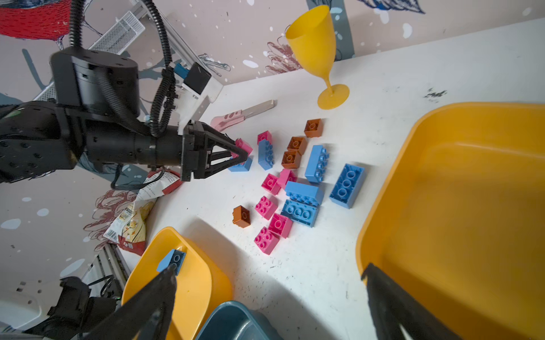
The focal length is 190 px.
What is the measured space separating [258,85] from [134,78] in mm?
505

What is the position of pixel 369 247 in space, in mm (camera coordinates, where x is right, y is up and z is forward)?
(118, -91, 230)

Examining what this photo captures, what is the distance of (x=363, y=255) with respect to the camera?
21.6 centimetres

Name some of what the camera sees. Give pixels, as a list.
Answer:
- blue brick (241, 166)

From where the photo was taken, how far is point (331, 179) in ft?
1.15

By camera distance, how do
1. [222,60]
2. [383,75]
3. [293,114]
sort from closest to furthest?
[383,75]
[293,114]
[222,60]

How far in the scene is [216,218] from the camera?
45.9 centimetres

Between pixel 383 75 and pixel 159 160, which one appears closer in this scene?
pixel 159 160

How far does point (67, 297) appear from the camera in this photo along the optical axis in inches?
15.18

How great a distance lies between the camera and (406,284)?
0.23 meters

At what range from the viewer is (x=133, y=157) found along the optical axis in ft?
0.82

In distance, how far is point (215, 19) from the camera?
24.47 inches

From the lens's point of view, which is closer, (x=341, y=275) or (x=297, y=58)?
(x=341, y=275)

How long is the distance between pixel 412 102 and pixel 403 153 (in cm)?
16.3

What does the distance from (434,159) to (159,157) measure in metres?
0.39

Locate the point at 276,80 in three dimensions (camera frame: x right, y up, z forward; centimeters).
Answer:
(1.4, 27.0, 63.8)

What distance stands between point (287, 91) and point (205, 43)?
1.334 feet

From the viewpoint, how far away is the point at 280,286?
11.99 inches
